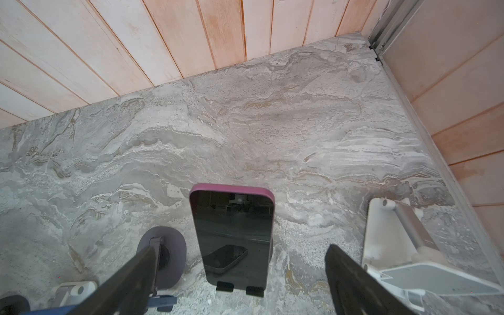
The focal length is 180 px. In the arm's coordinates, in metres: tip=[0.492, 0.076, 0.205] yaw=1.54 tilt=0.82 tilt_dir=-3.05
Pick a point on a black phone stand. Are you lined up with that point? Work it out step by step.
Black phone stand: at (226, 286)
Going straight down, the gripper lands at: (247, 241)
Offset right in the image ≈ -0.031 m
Offset up in the image ≈ -0.053 m
Image right, in the arm's axes = (cos(yaw), sin(yaw)) = (cos(1.54), sin(1.54)) = (0.031, 1.000)
Image up, in the arm's axes = (-sin(yaw), cos(yaw)) = (-1.000, 0.031)
Move = offset right * image right + offset up * image up = -0.031 * (0.031, 1.000) + (-0.053) * (-1.000, 0.031) = (0.052, -0.033) m
Goal = tip + move = (0.492, 0.076) + (0.052, -0.033) = (0.544, 0.043) m
Distance to move = sqrt(0.052^2 + (-0.033)^2) = 0.062 m
Lined up (within 0.02 m)? 0.062 >= 0.02, so no
